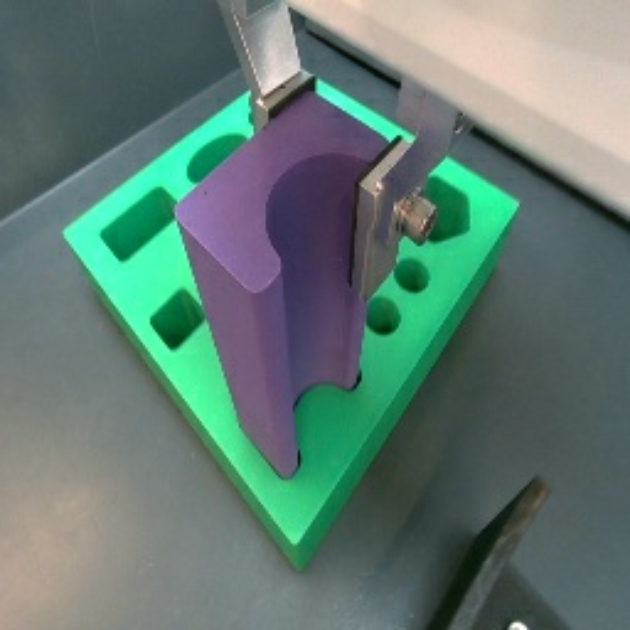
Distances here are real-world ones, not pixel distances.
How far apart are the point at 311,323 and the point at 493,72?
11.4cm

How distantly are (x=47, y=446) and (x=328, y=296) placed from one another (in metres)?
0.211

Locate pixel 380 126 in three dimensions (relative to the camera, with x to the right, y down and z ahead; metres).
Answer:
(0.059, -0.115, 0.311)

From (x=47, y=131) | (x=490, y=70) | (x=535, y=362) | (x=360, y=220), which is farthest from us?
(x=47, y=131)

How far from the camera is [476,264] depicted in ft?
0.786

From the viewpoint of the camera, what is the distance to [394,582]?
8.19 inches

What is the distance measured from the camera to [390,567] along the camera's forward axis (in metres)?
0.211

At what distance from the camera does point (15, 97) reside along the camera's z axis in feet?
1.078

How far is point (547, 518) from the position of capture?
0.220 m

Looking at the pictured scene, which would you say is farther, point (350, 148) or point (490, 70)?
point (350, 148)

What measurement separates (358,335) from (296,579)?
11.3 centimetres

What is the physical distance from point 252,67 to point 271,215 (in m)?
0.037

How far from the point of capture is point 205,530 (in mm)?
223

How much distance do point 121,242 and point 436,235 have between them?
24.3 centimetres

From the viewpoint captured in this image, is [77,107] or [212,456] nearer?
[212,456]

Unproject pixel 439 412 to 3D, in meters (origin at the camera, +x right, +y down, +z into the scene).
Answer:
(0.086, 0.048, 0.252)

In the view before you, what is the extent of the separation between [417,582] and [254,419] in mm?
121

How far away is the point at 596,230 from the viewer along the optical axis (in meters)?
0.321

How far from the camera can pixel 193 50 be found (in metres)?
0.416

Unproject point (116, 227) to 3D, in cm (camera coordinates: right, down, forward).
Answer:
(-13.5, -4.6, 27.0)

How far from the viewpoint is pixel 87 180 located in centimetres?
37.2

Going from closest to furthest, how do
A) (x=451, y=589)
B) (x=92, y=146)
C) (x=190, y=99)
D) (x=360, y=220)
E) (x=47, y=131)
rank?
(x=360, y=220) < (x=451, y=589) < (x=47, y=131) < (x=92, y=146) < (x=190, y=99)

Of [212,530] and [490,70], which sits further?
[212,530]
